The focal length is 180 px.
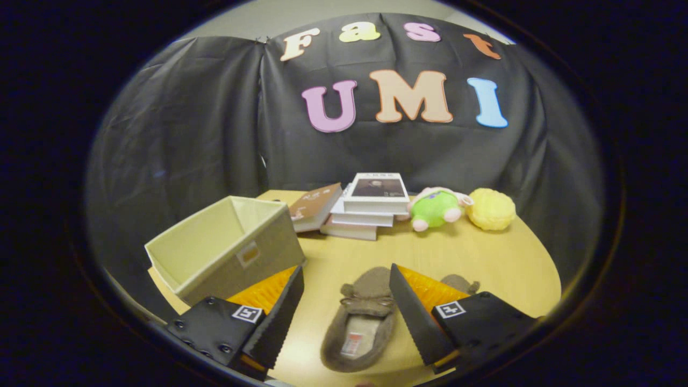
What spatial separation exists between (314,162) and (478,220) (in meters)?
0.805

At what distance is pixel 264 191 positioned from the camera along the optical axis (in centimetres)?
100.6

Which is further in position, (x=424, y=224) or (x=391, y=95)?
(x=391, y=95)

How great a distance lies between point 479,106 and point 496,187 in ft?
1.481

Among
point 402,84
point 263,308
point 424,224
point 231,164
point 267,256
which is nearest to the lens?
point 263,308

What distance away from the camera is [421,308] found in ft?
0.244

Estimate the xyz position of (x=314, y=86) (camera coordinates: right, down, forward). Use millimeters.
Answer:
(-178, -685, 725)

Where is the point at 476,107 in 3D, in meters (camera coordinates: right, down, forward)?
(0.585, -0.485, 0.529)

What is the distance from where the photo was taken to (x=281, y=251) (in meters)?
0.290

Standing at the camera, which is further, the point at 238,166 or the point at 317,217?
the point at 238,166

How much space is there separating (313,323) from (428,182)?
2.529 feet

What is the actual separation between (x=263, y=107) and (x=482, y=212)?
1.186 metres

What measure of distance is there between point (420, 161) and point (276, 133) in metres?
0.791

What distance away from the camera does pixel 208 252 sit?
0.316 m

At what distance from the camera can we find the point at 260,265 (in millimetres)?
236

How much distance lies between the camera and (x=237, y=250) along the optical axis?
0.193 meters

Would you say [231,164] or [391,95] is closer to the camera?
[391,95]

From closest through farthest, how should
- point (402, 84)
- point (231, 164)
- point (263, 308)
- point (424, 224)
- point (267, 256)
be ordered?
1. point (263, 308)
2. point (267, 256)
3. point (424, 224)
4. point (402, 84)
5. point (231, 164)

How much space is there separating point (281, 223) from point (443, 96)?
838mm

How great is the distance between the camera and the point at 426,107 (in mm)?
621

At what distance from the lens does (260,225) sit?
23.9 centimetres

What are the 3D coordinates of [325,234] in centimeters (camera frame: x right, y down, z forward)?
(-6.2, 10.6, 46.8)

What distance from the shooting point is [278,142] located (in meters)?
0.902
